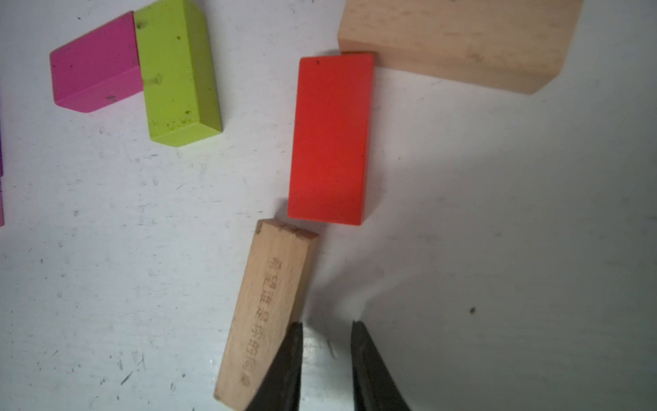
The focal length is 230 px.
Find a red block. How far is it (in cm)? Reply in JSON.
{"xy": [330, 138], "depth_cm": 8.9}
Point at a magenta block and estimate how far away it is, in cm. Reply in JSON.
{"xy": [94, 64], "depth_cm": 12.0}
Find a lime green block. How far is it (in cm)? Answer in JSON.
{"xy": [174, 71], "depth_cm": 10.7}
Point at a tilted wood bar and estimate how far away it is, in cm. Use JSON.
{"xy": [267, 310], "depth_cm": 9.4}
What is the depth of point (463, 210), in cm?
9.0
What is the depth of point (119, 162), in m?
0.132
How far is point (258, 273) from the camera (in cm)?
9.6
